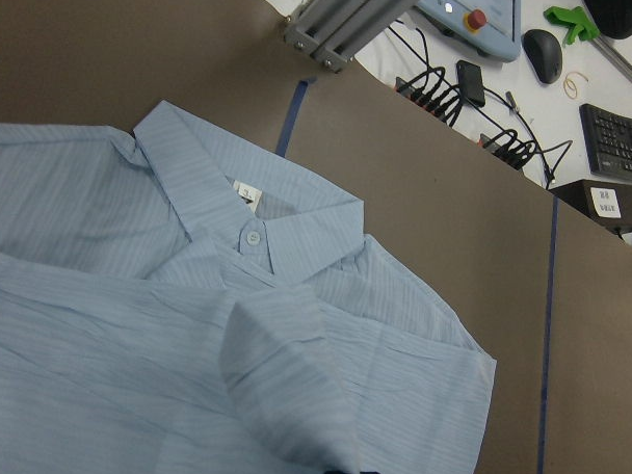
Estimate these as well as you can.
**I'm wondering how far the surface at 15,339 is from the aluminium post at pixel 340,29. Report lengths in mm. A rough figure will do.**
348 mm.

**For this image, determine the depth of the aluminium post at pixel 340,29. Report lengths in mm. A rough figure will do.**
429 mm.

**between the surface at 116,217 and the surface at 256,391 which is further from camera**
The surface at 116,217.

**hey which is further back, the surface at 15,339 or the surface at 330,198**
The surface at 330,198.

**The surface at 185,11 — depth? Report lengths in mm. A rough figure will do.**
416 mm.

